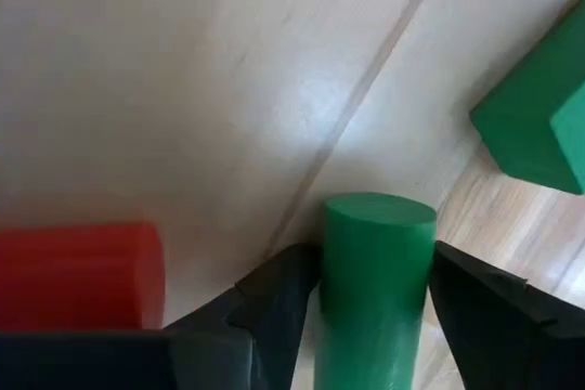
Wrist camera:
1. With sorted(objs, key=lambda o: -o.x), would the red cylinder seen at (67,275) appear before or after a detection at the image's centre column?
After.
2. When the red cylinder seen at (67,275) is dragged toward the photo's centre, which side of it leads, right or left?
Right.
